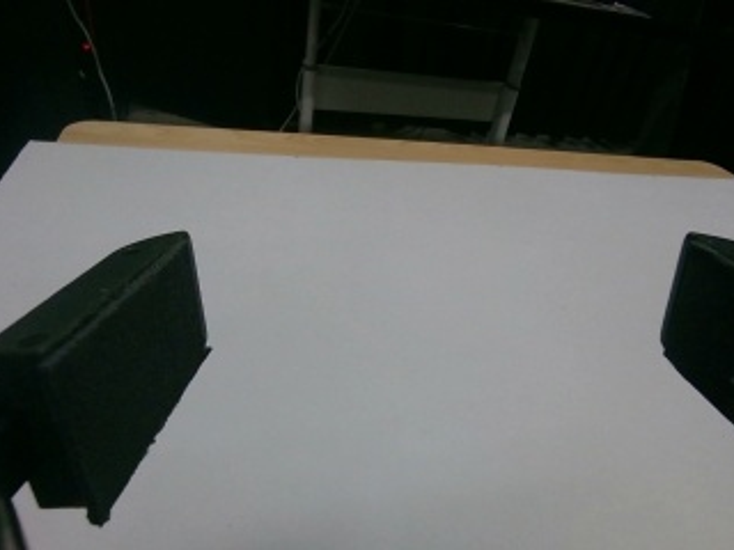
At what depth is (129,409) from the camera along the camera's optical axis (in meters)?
0.069

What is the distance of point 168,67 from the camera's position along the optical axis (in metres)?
1.716

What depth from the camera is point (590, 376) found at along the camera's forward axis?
10.95 inches

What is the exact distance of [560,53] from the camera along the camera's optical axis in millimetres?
1951

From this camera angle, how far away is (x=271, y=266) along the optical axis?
32.8 centimetres

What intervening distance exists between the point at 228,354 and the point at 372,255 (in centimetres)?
13.0

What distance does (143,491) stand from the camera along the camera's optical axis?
199 millimetres

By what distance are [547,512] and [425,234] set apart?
22.4cm

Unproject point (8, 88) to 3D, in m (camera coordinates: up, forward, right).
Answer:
(0.481, 1.335, -0.920)

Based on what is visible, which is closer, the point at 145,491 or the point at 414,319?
the point at 145,491

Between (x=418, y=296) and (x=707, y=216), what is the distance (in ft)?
1.190

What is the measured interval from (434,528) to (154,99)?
189.2 cm

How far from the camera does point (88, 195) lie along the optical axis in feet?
1.225

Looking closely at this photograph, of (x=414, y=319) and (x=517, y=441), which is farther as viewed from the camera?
(x=414, y=319)

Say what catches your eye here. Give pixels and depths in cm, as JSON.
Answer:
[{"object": "table", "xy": [418, 344], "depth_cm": 28.5}]

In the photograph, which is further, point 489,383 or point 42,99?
point 42,99

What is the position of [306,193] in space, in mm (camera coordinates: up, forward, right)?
(67, 415, -49)

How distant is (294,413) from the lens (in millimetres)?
237
